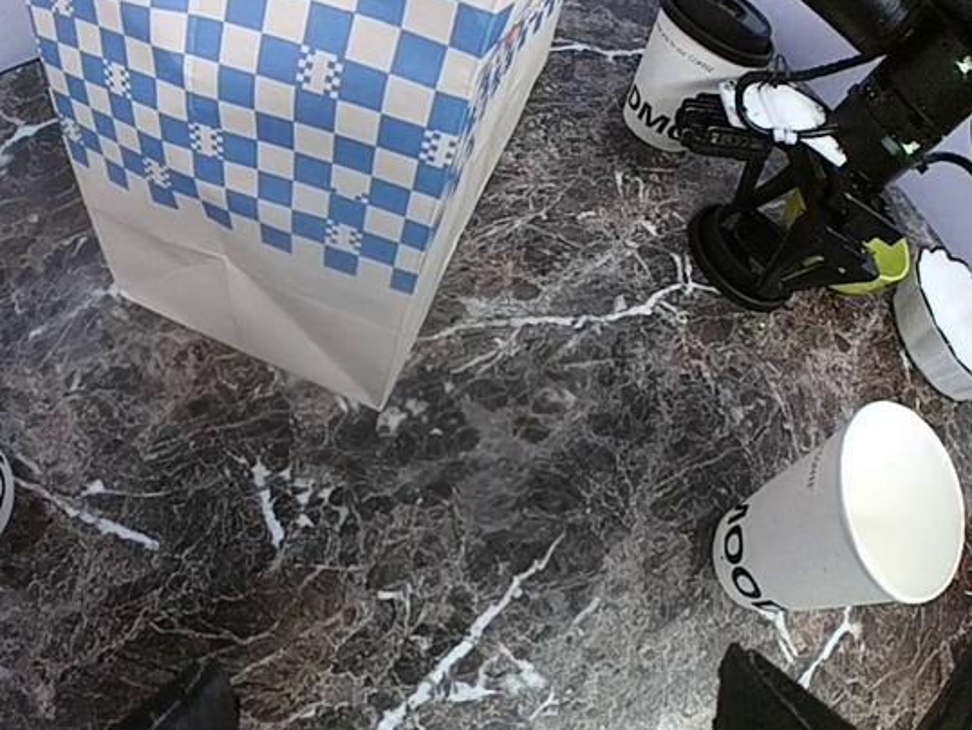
If the cup were moved to the opposite side of the gripper, would it then be to the right of the gripper from the camera's view?
no
If someone crossed the black lid over to the gripper's opposite side, would it move right or left as seen by the camera?
left
With image rows numbered from the top starting at zero, is the row number of the black lid larger than that of the cup?
no
Of the two upright gridlines in a rule-of-thirds overlay, which one, left or right, is more distant from the black lid?
left
Starting a slow upward pan at the bottom of the picture, which would a viewer see before the other: the black lid or the cup?
the cup
